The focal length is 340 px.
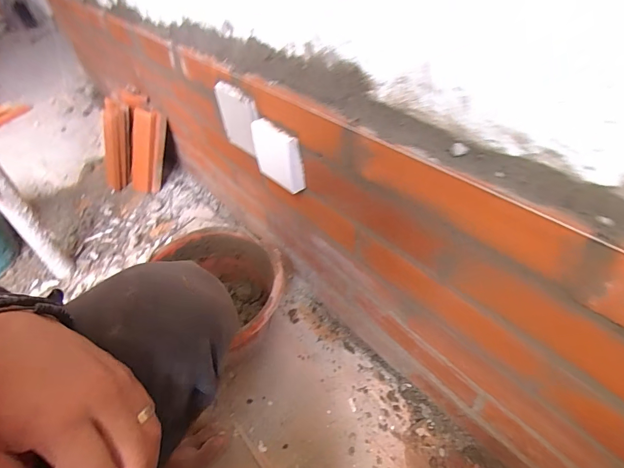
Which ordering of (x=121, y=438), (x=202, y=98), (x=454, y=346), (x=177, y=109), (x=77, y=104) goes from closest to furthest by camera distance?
(x=121, y=438) → (x=454, y=346) → (x=202, y=98) → (x=177, y=109) → (x=77, y=104)

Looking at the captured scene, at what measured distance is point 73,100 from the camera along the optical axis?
166.2 centimetres

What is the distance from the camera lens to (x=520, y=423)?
1.284 ft

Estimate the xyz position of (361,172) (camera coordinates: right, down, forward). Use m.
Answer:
(0.055, -0.068, 0.378)

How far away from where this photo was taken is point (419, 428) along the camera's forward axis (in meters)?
0.517

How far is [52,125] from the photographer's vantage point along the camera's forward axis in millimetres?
1517

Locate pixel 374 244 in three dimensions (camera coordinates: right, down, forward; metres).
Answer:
(0.081, 0.014, 0.441)

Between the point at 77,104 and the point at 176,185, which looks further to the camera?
the point at 77,104

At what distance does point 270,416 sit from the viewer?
1.809 feet

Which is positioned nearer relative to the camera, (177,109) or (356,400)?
(356,400)

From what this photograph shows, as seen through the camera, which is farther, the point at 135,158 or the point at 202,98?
the point at 135,158

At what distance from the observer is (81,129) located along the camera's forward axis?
140.2cm

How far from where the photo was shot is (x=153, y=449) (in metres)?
0.225

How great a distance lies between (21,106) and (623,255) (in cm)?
226.3

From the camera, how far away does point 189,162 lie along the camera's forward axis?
1002 millimetres

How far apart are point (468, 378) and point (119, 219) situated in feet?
3.025

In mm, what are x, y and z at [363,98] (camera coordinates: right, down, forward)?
(57, -149, 377)

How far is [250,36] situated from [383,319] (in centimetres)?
47.0

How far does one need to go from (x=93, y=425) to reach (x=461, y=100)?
13.75 inches

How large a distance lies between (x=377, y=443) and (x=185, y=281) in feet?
1.328

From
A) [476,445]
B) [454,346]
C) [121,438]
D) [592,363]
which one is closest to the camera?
[121,438]

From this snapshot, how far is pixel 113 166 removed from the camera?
105.5 centimetres

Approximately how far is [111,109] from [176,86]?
39.6 centimetres
